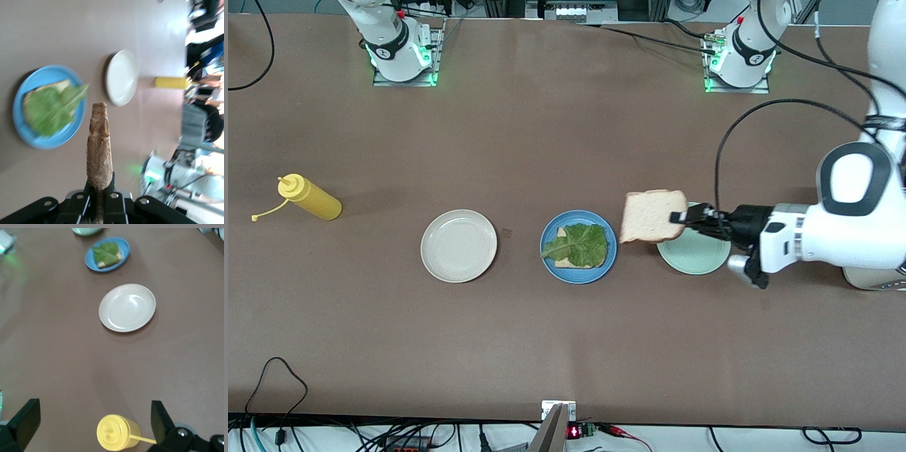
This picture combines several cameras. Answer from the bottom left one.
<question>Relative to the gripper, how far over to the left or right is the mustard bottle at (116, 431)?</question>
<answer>2.4cm right or so.</answer>
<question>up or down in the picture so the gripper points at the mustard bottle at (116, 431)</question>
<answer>Direction: down.</answer>
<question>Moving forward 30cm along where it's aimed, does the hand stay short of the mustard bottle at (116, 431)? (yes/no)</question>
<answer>No</answer>
